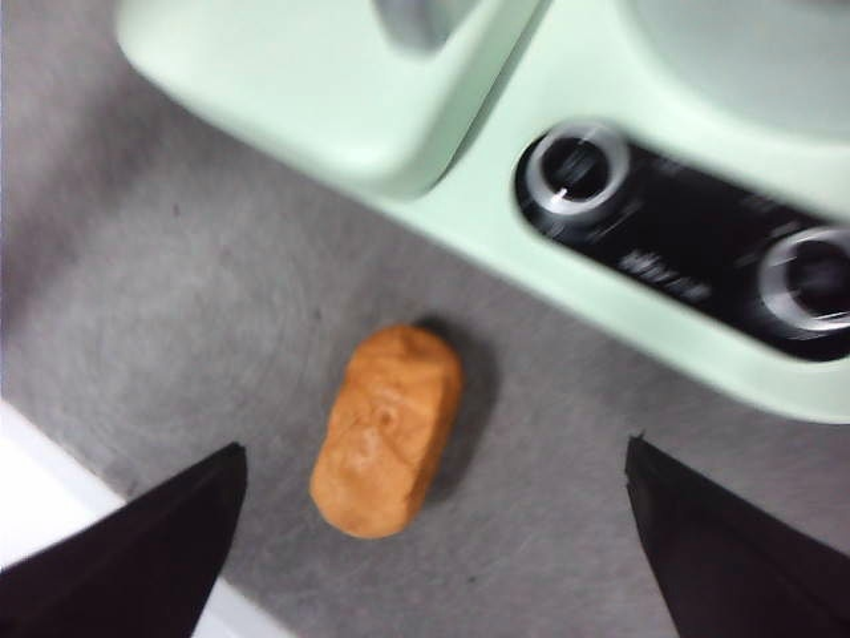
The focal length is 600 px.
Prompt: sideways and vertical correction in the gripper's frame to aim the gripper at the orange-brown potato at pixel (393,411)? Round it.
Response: left: 2 centimetres; down: 5 centimetres

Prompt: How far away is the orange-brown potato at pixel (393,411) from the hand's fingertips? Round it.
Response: 13 centimetres

